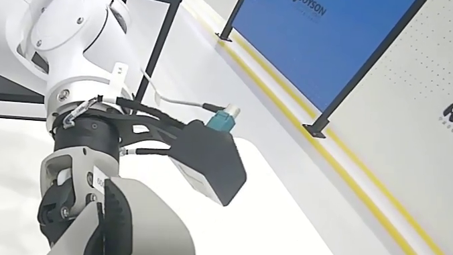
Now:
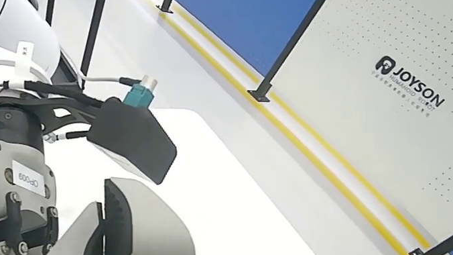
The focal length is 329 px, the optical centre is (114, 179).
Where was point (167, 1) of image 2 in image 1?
[227, 30]
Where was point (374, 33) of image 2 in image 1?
[444, 78]
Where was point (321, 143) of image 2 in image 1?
[377, 187]
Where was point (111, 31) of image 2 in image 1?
[167, 54]
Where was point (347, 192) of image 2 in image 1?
[401, 243]
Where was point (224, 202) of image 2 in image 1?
[272, 236]
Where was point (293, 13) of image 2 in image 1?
[357, 50]
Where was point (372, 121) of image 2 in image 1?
[436, 169]
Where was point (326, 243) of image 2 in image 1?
out of view
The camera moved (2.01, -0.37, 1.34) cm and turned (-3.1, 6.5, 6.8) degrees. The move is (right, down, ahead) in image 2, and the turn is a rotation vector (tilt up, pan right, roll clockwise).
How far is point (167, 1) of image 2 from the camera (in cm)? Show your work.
Same point in image 1: (227, 30)
Lens distortion: small
With the camera's turn undone = (227, 30) rotated by (3.1, -6.5, -6.8) degrees = (170, 2)
Disparity in x = 170 − 167 = 3 px, too small to triangulate
Depth ≈ 227.1 cm
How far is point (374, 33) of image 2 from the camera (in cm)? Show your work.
Same point in image 1: (444, 78)
Lens distortion: too large to triangulate
Depth ≈ 139.1 cm
